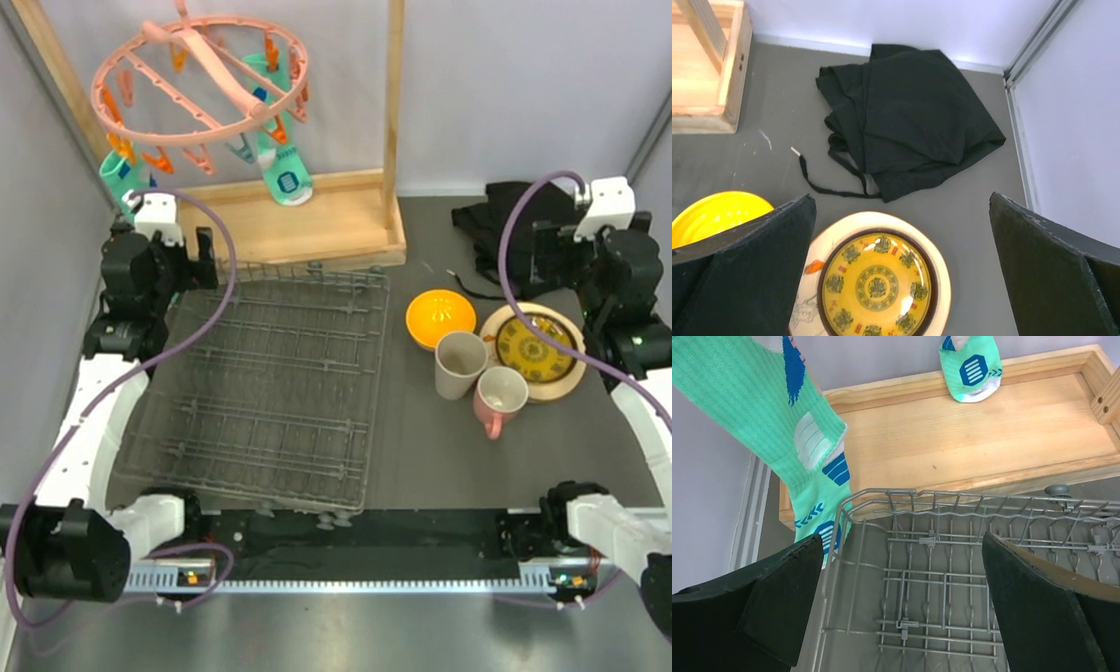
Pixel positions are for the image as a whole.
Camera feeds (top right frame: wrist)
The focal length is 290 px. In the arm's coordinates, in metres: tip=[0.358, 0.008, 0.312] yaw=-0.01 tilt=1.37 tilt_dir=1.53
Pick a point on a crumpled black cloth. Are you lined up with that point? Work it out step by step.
Crumpled black cloth: pixel (910, 116)
Going straight down, the gripper lands at: (867, 271)
Error right in the image ≈ 0.048 m
Error up in the image ≈ 0.224 m
Image right, in the arm's axes = (cos(yaw), sin(yaw)) = (cos(-0.01), sin(-0.01)) = (1.000, -0.010)
Image up, in the arm's axes = (-sin(yaw), cos(yaw)) = (0.010, 1.000)
Move = error right · image right + error up · image up = 0.048 · (1.000, -0.010) + 0.224 · (0.010, 1.000) = (0.050, 0.224) m
New position = tip + move = (0.358, 0.008) + (0.050, 0.224) = (0.408, 0.232) m
Length of the move = √(0.050² + 0.224²) = 0.230 m
Lined up (within 0.02 m)? 0.230 ≥ 0.02, so no
